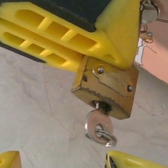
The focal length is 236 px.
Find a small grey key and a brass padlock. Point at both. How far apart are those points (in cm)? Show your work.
Small grey key: at (98, 126), depth ~ 10.3 cm
Brass padlock: at (106, 89), depth ~ 10.1 cm
Difference in the image plane ~ 1.7 cm
Depth difference = 10.3 - 10.1 = 0.2 cm
Total distance = sqrt(difference in the image plane**2 + depth difference**2) = sqrt(1.7**2 + 0.2**2) = 1.7 cm
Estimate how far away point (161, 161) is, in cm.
15.4
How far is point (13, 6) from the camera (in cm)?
8.1
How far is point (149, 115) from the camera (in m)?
0.172
